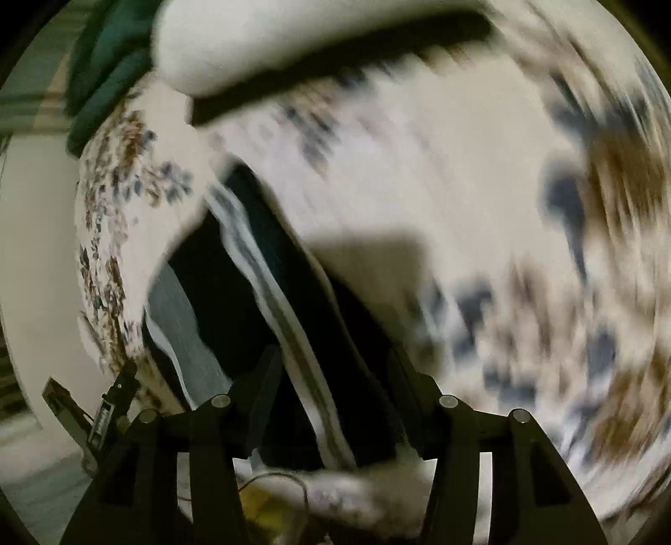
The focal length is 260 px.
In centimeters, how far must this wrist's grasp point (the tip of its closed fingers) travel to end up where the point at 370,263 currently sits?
6.3

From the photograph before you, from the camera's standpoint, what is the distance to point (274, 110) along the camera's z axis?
6.86 inches

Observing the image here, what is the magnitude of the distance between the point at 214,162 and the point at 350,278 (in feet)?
0.583

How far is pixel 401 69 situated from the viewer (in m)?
0.128

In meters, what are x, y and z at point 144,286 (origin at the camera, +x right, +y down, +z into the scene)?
(-0.290, 0.005, 0.318)

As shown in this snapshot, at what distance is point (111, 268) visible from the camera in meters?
0.383

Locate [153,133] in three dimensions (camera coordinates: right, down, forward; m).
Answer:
(-0.261, -0.220, 0.258)

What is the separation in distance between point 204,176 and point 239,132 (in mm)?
62

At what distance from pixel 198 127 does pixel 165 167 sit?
8.0 cm

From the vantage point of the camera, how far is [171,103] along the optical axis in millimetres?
234

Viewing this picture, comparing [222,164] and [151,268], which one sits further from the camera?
[151,268]

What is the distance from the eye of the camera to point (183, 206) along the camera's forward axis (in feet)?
0.800

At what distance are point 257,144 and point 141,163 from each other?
0.257 m

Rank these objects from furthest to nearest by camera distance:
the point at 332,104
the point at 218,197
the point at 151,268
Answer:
the point at 151,268 → the point at 218,197 → the point at 332,104

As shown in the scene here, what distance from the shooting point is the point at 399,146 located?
140mm

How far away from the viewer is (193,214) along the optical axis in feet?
0.767

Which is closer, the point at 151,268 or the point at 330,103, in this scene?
the point at 330,103

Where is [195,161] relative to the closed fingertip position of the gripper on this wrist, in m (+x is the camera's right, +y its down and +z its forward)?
(-0.150, -0.169, 0.097)

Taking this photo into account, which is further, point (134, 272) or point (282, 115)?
point (134, 272)

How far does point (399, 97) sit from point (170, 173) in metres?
0.268

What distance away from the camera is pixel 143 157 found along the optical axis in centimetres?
27.4

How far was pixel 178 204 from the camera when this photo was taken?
9.80 inches

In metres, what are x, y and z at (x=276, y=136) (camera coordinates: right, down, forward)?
(-0.045, -0.116, 0.176)

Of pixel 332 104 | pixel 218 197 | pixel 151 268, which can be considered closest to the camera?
pixel 332 104
